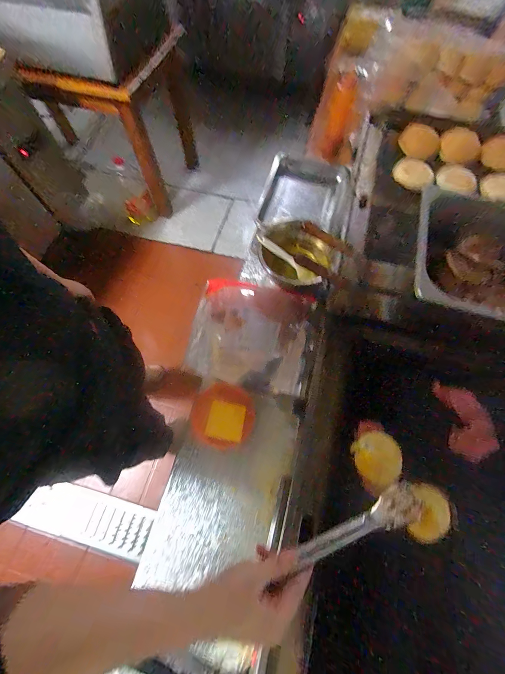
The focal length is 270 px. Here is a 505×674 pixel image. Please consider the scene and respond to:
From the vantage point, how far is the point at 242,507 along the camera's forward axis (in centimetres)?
57.8

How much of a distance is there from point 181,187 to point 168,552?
1.972 m

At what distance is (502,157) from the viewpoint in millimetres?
726

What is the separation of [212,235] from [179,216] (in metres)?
0.257

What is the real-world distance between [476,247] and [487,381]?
267 mm

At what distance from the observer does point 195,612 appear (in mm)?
310

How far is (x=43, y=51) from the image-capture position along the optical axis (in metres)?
1.118

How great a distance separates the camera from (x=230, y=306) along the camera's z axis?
736 millimetres

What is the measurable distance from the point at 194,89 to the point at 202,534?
6.410 feet

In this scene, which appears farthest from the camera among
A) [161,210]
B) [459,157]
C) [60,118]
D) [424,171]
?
[161,210]

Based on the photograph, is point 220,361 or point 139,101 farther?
point 139,101

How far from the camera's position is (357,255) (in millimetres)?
649

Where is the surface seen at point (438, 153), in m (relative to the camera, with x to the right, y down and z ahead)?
(0.558, -0.548, 0.812)

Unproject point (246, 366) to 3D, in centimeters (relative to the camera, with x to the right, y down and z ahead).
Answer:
(-1.6, 7.5, 69.7)

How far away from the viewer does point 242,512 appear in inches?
22.52

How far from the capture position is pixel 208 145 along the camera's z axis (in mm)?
1657

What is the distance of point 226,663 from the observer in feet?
1.564

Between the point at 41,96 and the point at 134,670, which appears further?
the point at 41,96

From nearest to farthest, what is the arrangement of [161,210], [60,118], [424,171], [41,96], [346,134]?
[424,171], [346,134], [41,96], [60,118], [161,210]

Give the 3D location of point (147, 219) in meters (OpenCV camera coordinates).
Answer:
(-0.719, -0.801, 1.860)

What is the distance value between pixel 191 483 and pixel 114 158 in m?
1.732

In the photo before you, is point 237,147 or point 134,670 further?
point 237,147

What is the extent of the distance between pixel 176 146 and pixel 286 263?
1469 millimetres
